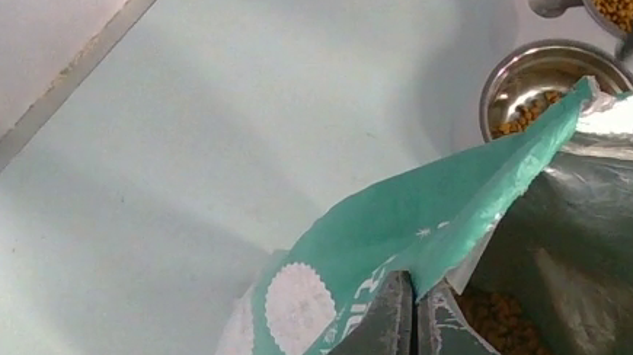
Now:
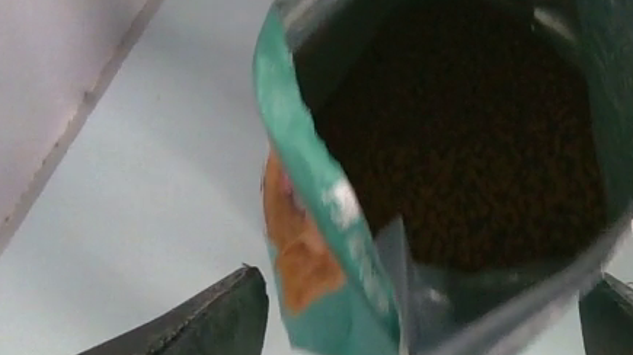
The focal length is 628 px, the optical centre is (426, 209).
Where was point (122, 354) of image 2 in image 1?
on the gripper
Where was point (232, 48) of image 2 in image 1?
[110, 200]
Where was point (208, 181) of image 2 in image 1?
[68, 349]
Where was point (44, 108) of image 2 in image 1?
out of view
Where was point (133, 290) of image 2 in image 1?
out of view
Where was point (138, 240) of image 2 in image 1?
out of view
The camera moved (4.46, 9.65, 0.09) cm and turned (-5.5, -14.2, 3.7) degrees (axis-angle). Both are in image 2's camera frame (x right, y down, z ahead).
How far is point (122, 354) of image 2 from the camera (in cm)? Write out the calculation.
In image 1: it moves with the camera, so can't triangulate
Estimated depth ≈ 9.3 cm
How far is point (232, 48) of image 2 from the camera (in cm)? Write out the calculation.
In image 1: (110, 200)
Lens distortion: small
Without the rotation = (110, 200) rotated by (5.5, 14.2, -3.7) degrees = (284, 157)
Parallax in y = 157 - 48 = 109 px
Pixels from centre = 157 - 209 = -52 px
Depth = (focal length * move down - pixels from centre * move ahead) / parallax = (628 * 9.65 - (-52) * 0.09) / 109 = (6060.2 - (-4.68)) / 109 = 6064.88 / 109 = 55.6 cm
